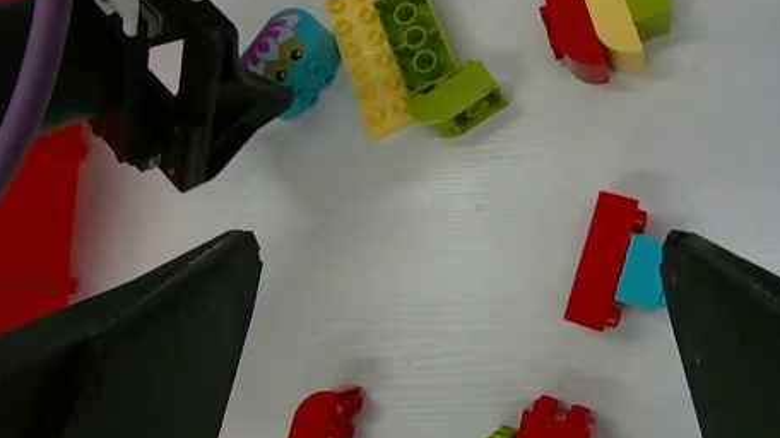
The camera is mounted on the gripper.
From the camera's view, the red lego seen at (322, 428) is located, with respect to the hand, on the left.
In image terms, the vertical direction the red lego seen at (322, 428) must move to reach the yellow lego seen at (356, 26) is up.
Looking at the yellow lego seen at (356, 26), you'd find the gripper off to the right in this shot.
